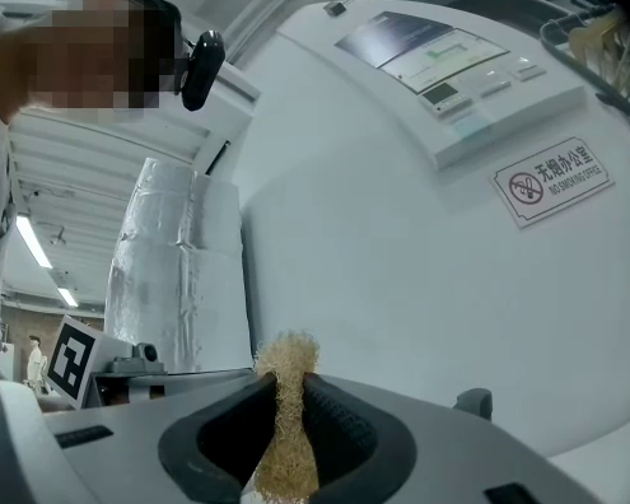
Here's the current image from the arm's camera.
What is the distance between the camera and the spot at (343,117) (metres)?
The spot at (343,117) sits about 0.565 m away.
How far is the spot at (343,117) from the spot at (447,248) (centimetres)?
I'd say 50.4 cm.
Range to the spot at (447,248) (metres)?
0.320 m from the camera.
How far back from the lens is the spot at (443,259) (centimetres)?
It's roughly 31.9 cm from the lens.
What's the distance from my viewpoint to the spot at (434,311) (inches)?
Its depth is about 11.9 in.
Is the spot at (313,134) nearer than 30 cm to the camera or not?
No.
